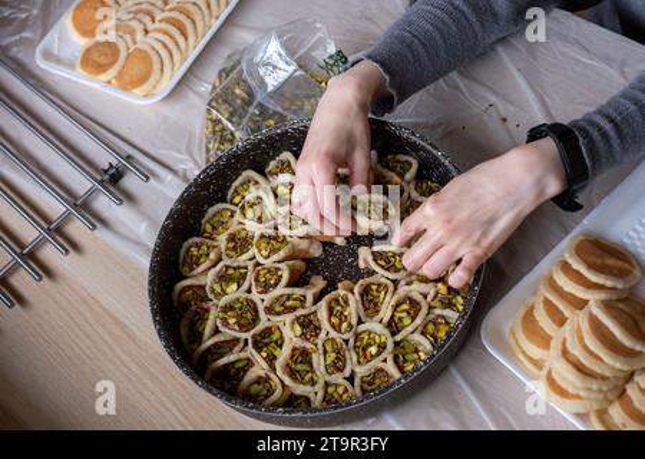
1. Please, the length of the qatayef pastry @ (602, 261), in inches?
2.6 inches.
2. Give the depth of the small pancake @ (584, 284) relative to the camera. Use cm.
84.5 centimetres.
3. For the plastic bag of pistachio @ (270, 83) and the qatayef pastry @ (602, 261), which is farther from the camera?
The plastic bag of pistachio.
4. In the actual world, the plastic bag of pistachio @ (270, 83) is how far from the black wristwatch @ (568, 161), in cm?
34.2 centimetres.
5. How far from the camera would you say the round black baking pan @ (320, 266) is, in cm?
94.3 centimetres.
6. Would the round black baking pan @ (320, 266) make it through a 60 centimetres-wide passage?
Yes.
